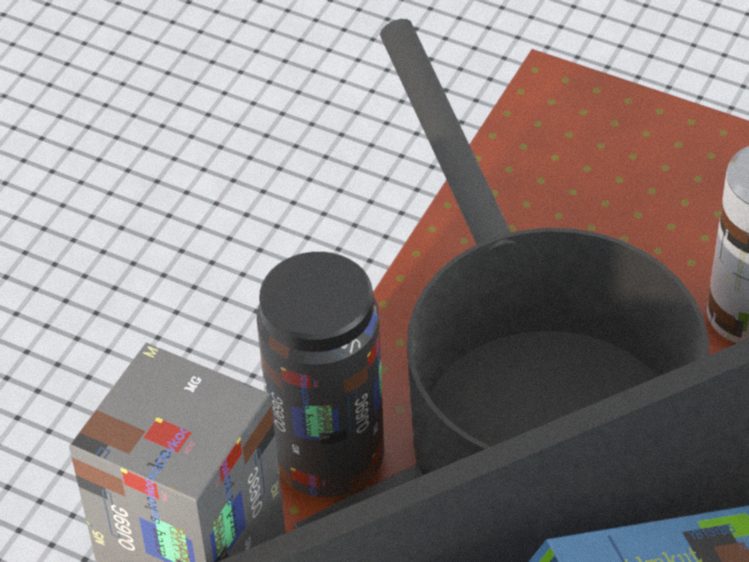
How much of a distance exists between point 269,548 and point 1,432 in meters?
1.221

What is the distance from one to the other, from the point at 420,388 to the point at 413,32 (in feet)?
0.843

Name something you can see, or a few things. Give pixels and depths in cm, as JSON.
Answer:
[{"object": "jar", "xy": [322, 372], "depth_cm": 117.2}]

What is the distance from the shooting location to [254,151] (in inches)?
97.08

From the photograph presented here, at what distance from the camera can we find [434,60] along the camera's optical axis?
2.552 meters

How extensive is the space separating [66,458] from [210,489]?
3.966ft

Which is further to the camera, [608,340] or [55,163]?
[55,163]

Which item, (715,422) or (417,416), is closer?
(715,422)

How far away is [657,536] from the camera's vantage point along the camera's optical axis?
1099 mm

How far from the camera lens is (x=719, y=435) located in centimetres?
115.5

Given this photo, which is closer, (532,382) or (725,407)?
(725,407)

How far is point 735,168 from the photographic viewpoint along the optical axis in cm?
124.8

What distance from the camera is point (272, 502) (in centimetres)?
110.6

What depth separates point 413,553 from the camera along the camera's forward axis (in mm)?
1098

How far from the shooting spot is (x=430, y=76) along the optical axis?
1.326 metres

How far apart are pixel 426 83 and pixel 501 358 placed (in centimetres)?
17.4

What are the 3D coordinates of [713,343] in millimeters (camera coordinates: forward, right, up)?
(1336, 209, -39)

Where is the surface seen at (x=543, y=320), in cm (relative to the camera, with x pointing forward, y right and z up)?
(133.3, 10.4, -2.4)
